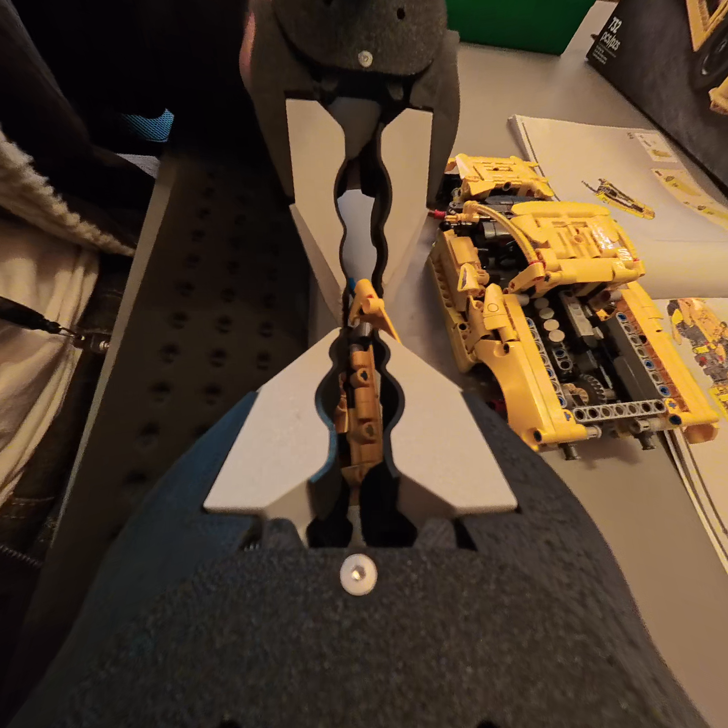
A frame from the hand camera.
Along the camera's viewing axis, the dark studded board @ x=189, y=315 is 17.5 centimetres out.
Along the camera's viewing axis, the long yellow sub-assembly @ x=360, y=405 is 12.8 centimetres out.
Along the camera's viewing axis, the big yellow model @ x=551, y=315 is 18.7 centimetres out.
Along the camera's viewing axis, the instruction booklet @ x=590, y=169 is 32.5 centimetres out.
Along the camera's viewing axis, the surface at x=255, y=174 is 23.5 centimetres out.
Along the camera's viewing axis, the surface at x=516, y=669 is 4.0 centimetres out.
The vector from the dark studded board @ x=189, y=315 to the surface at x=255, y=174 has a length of 13.3 centimetres.
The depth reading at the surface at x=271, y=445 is 7.7 centimetres.
